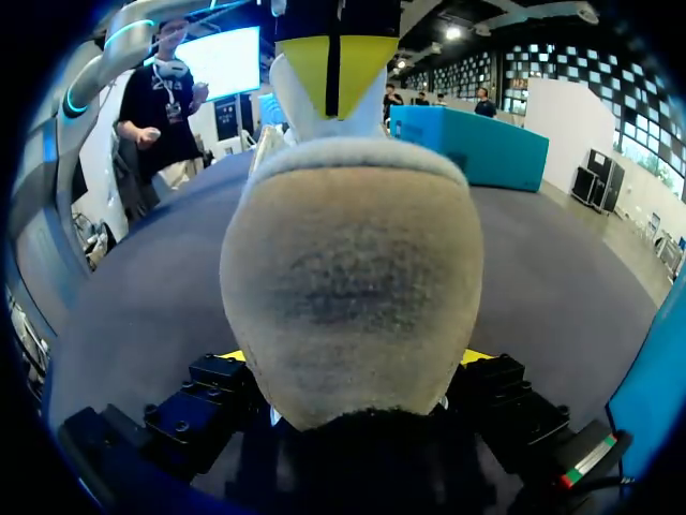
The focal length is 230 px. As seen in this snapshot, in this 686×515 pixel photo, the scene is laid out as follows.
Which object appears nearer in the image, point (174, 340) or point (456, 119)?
point (174, 340)

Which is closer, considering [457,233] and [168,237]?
[457,233]

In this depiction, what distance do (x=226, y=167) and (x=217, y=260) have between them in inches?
20.76

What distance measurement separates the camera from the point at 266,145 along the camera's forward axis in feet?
0.298

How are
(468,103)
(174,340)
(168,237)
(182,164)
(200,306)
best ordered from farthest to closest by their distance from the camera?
(468,103) > (182,164) > (168,237) > (200,306) > (174,340)

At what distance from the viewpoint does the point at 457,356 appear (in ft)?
0.194

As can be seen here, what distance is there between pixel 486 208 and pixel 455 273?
313mm

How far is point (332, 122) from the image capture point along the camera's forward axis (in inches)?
2.96

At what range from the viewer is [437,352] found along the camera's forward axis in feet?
0.181

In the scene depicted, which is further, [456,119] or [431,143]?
[431,143]

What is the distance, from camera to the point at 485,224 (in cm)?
25.7

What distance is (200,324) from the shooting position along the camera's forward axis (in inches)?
5.50

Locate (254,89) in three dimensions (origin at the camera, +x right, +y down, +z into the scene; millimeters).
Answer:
(-852, -1434, 1302)

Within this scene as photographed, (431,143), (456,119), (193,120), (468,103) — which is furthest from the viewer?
(468,103)

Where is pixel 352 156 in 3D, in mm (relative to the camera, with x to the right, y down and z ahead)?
(-1, -23, 45)

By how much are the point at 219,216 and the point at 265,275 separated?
31.3 cm

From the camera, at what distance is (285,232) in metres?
0.045

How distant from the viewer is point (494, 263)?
0.195 metres

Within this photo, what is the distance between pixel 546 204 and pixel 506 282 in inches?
13.78

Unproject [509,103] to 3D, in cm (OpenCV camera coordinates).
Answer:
(405.0, -427.3, 383.5)

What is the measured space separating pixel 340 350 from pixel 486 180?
0.451 meters

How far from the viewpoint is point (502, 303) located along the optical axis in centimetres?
15.5

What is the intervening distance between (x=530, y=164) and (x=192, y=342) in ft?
2.009
